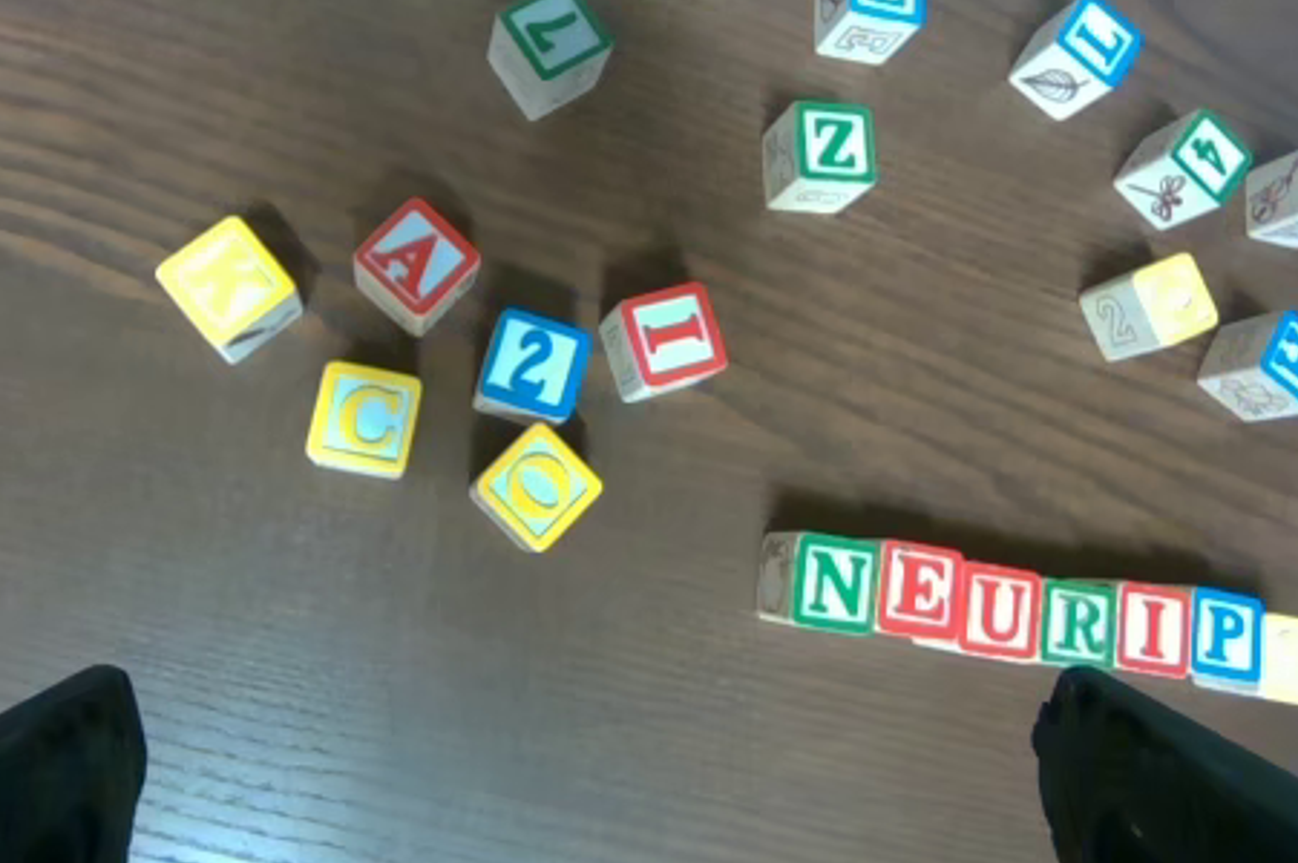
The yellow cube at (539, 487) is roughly 0.032 m across.
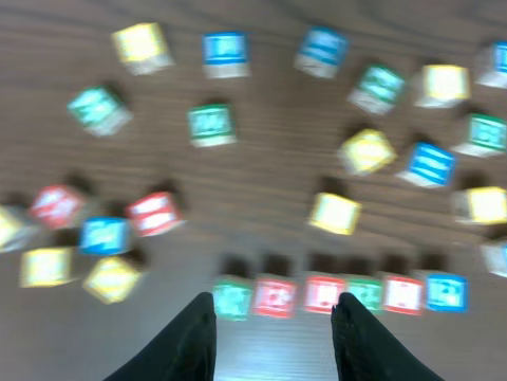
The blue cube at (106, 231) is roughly 0.039 m across.
